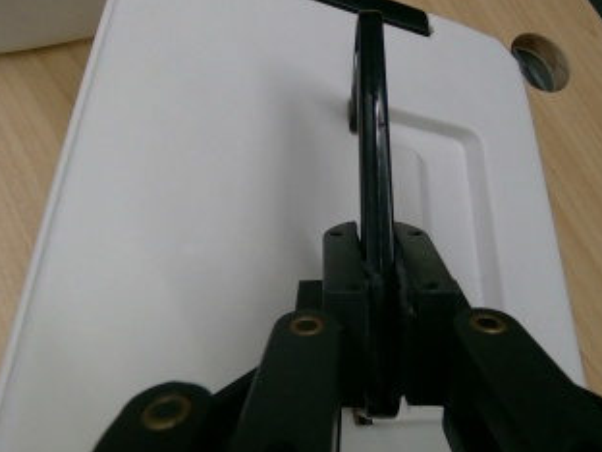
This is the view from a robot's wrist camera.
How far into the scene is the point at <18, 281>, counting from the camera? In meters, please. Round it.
In camera coordinates, the point at <18, 281> has a depth of 0.19 metres.
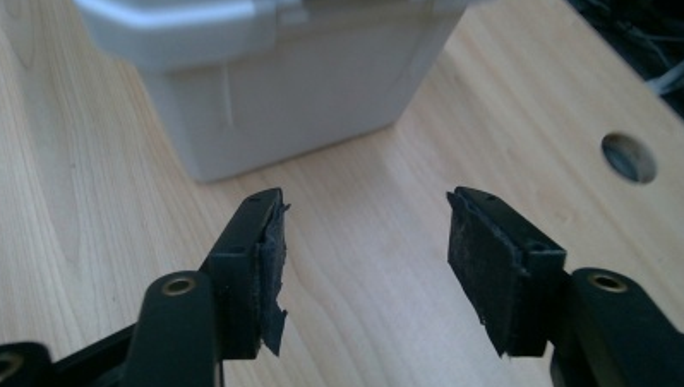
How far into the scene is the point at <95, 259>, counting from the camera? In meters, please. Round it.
In camera coordinates, the point at <95, 259> has a depth of 0.20 metres.
